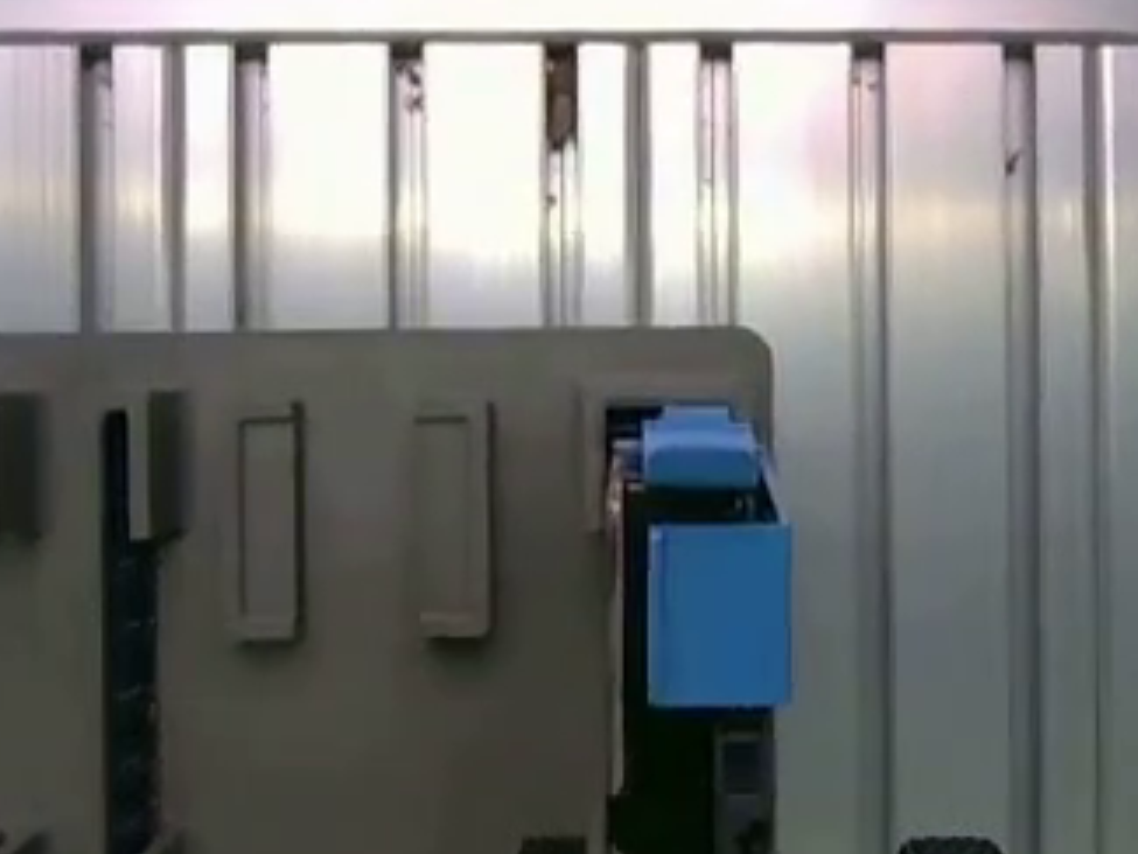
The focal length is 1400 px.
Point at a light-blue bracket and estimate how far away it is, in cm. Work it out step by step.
Pixel: (723, 575)
Edge pixels: (714, 406), (723, 707)
Size in pixels = sqrt((723 - 714)^2 + (707 - 406)^2) = 301 px
Actual size ≈ 4.3 cm
Depth = focal length * actual size / size in pixels = 1400 * 4.3 / 301 = 20.0 cm
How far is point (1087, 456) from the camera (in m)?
0.36
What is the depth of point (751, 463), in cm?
19.5
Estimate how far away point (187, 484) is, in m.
0.34
